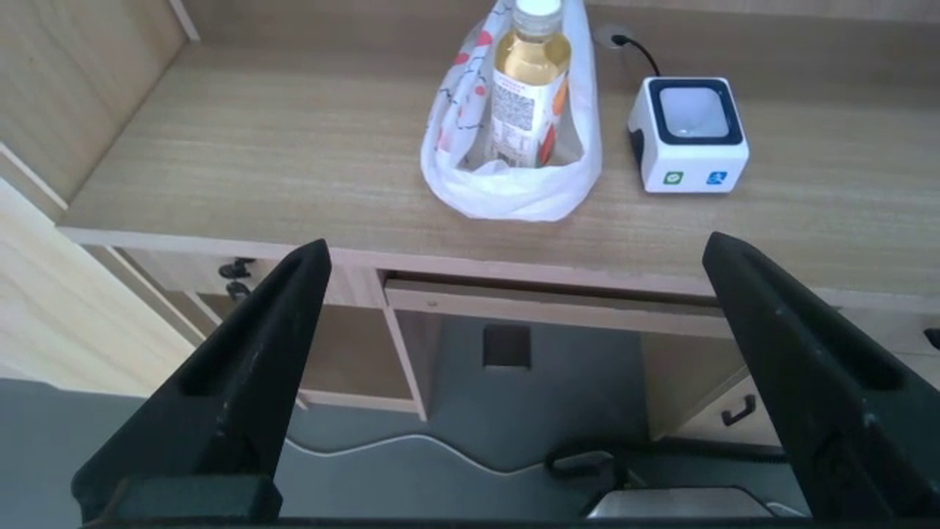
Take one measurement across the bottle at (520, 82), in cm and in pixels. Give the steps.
True size ≈ 6.5 cm
Endpoints: (494, 80), (566, 86)
Size in the image = √((566 − 494)² + (86 − 80)²) = 72 px
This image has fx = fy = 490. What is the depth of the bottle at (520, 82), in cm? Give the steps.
Depth = focal length × true size / size in the image = 490 × 6.5 / 72 = 44.2 cm
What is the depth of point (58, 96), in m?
0.490
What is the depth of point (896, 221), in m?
0.501
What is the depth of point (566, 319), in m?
0.585
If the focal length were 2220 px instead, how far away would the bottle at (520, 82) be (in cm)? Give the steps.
Depth = focal length × true size / size in the image = 2220 × 6.5 / 72 = 200.4 cm
